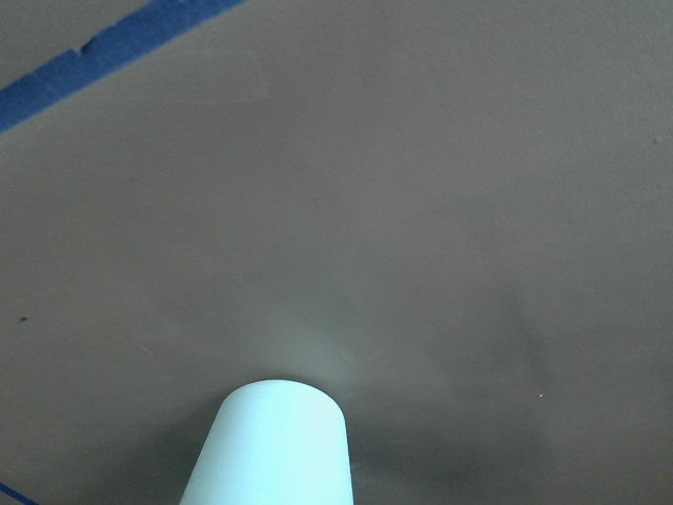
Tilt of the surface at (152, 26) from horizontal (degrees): 1 deg
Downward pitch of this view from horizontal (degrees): 51 deg
